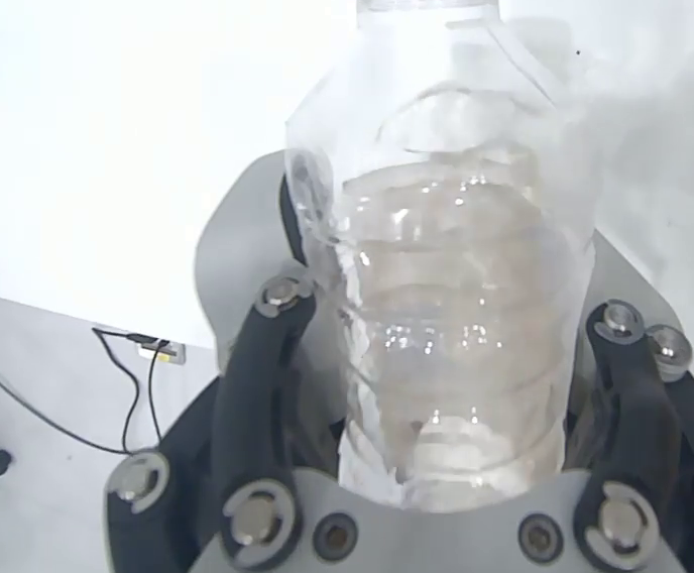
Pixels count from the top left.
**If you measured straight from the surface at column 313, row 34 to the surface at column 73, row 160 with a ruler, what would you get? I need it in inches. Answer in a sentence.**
The 3D distance between the surface at column 313, row 34 and the surface at column 73, row 160 comes to 6.0 in.

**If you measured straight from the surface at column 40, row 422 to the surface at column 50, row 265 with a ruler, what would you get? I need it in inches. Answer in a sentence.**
The 3D distance between the surface at column 40, row 422 and the surface at column 50, row 265 comes to 49.1 in.

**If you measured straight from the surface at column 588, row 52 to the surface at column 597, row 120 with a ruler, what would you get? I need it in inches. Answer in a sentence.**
The 3D distance between the surface at column 588, row 52 and the surface at column 597, row 120 comes to 1.1 in.

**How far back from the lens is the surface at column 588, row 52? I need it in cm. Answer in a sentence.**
Measured from the camera, the surface at column 588, row 52 is 17.1 cm away.

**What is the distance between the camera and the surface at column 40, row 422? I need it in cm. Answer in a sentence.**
The range from the camera to the surface at column 40, row 422 is 136.5 cm.

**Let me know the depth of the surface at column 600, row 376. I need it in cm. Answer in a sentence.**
The camera is separated from the surface at column 600, row 376 by 8.2 cm.

